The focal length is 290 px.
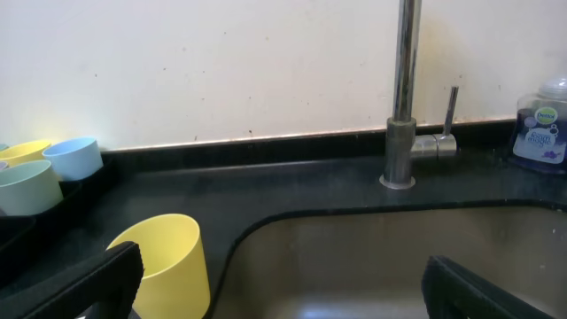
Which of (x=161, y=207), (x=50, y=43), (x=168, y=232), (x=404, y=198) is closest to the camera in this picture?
(x=168, y=232)

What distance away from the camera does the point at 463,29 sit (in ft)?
1.462

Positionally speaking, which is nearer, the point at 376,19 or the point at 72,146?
the point at 376,19

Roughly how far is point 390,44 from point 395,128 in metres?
0.157

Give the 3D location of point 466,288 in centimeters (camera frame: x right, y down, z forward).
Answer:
(4.9, 3.4, 7.7)

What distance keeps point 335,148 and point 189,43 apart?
0.963 feet

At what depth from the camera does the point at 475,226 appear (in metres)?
0.369

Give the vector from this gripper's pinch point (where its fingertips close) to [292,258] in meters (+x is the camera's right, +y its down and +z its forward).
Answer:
(0.014, 0.094, 0.291)

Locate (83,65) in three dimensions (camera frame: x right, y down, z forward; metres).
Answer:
(-0.329, -0.161, 0.478)

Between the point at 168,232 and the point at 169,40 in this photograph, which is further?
the point at 169,40

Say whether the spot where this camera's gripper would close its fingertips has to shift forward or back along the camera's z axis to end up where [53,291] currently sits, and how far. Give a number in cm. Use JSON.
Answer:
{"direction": "back", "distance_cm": 3.3}

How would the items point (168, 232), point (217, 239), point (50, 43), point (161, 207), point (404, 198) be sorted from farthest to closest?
point (50, 43)
point (161, 207)
point (404, 198)
point (217, 239)
point (168, 232)

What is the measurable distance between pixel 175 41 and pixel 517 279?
60.3 cm

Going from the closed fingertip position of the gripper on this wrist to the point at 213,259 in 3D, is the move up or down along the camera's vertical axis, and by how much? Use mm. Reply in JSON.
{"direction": "down", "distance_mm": 72}

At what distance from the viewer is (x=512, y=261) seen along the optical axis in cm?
38.3

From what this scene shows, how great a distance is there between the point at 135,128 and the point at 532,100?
2.112 feet

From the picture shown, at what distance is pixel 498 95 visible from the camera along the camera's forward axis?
48.4 centimetres

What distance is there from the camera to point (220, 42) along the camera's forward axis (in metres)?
0.457

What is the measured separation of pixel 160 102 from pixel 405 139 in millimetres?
398

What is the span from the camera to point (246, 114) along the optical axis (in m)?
0.506

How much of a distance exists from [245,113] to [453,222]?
352 mm

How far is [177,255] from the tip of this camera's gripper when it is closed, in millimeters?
218

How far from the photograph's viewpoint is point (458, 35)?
17.69 inches

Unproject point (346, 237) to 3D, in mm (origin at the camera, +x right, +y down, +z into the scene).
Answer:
(86, 100, 383)

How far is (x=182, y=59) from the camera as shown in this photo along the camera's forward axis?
470 mm

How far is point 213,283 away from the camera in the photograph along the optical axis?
28.8 cm

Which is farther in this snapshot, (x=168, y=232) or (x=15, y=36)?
(x=15, y=36)
